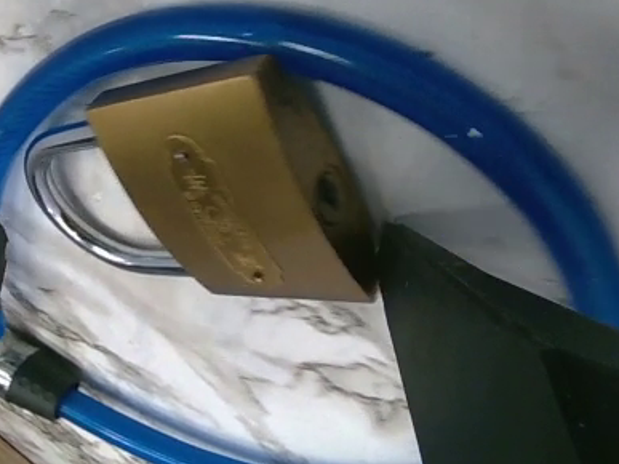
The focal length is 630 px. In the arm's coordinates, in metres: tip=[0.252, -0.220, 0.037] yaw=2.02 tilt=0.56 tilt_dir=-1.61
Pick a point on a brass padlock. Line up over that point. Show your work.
Brass padlock: at (223, 152)
Where the gripper would land: (197, 236)
Gap right in the picture ≈ 0.007 m
Gap up in the picture ≈ 0.028 m
Picture right, in the arm's axes = (cos(yaw), sin(yaw)) = (cos(2.02), sin(2.02)) = (-0.434, 0.901)
Picture up, in the arm's axes = (-sin(yaw), cos(yaw)) = (-0.901, -0.434)
Move = gap right · picture right + gap up · picture up = 0.007 · (-0.434, 0.901) + 0.028 · (-0.901, -0.434) = (-0.028, -0.006) m
Target = tip + move = (0.252, -0.220) + (-0.028, -0.006) = (0.224, -0.226) m
Length of the move = √((-0.028)² + (-0.006)²) = 0.029 m
Lined up to begin with (within 0.02 m)? 0.029 ≥ 0.02, so no
